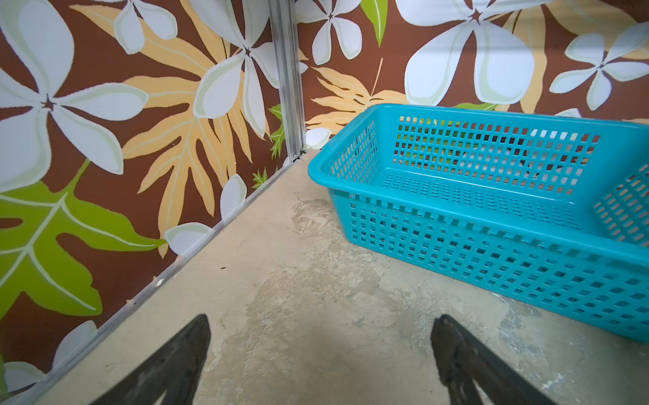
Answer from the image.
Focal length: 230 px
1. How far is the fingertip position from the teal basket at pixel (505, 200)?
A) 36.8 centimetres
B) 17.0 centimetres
A)
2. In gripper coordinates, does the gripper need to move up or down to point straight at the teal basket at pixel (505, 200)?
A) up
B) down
B)
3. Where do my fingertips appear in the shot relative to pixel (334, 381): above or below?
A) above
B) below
A)
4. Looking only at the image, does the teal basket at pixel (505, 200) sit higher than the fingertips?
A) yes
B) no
A)
